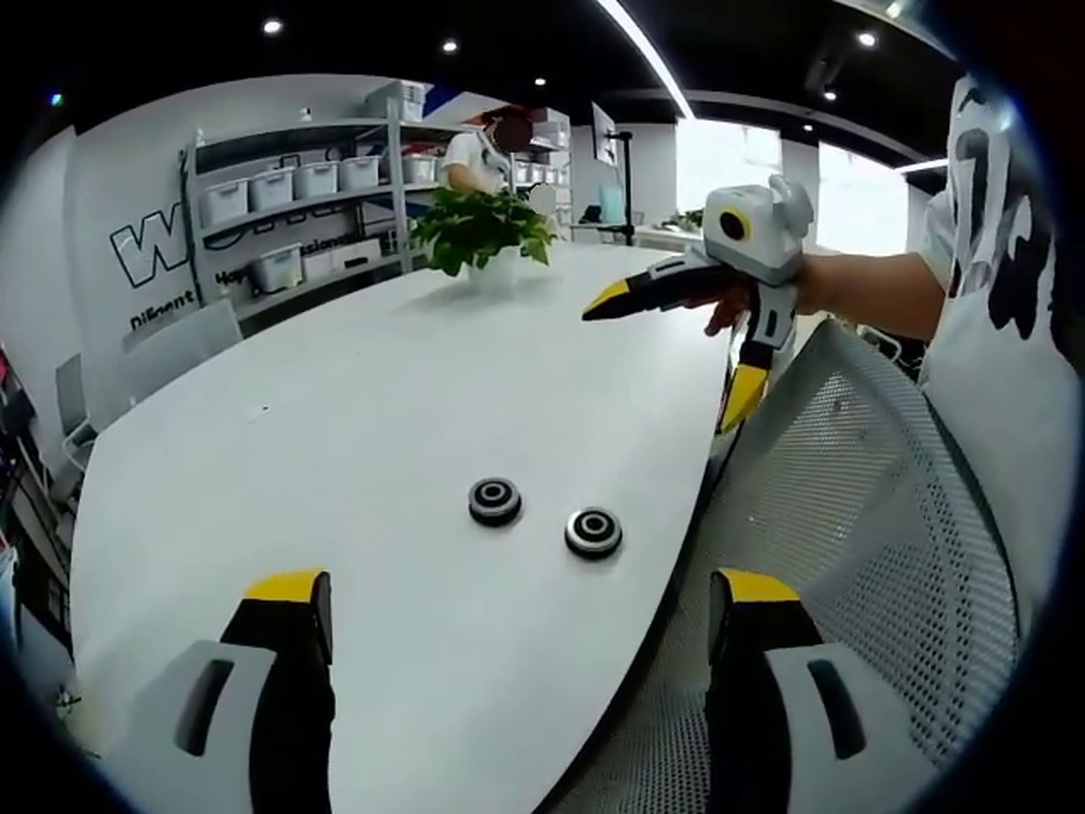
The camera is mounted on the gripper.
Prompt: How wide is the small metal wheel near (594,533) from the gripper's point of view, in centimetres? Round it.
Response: Looks like 4 cm.

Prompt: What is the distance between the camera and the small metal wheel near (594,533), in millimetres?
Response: Somewhere near 252 mm.

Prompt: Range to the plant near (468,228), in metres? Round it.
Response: 0.79 m or so.

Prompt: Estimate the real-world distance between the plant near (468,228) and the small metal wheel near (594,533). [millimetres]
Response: Estimated: 788 mm.

